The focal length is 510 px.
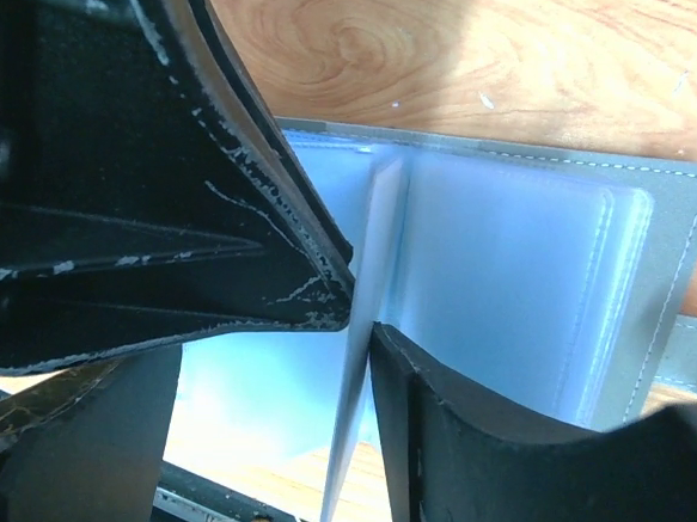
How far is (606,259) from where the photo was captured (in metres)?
0.14

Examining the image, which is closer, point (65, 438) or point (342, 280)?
point (65, 438)

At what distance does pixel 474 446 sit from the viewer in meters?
0.06

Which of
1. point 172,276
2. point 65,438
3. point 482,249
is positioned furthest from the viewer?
point 482,249

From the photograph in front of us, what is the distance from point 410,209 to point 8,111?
103mm

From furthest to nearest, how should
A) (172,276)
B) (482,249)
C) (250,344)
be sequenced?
(250,344), (482,249), (172,276)

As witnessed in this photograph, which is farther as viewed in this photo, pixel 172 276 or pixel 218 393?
pixel 218 393

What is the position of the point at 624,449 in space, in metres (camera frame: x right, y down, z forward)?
(0.020, 0.014, 0.040)

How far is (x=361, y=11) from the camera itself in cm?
14.5

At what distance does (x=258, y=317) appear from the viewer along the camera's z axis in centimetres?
11.0

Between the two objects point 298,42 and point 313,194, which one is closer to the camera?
point 313,194

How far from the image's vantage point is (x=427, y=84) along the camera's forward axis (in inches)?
5.82

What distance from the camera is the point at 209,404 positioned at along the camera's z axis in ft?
0.61

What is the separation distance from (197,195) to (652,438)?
0.227 feet

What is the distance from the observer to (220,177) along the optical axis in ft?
0.27

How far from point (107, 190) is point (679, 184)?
137 millimetres

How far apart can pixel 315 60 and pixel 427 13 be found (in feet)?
0.11

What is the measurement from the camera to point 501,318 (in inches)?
5.77

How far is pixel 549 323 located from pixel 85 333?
0.12 metres

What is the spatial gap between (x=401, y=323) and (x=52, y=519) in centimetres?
10.4

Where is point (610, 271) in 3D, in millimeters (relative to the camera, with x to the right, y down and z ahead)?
(68, 3, 141)

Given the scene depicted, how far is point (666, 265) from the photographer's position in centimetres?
14.3

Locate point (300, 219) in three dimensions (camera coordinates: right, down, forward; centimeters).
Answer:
(-0.9, -0.7, 9.2)
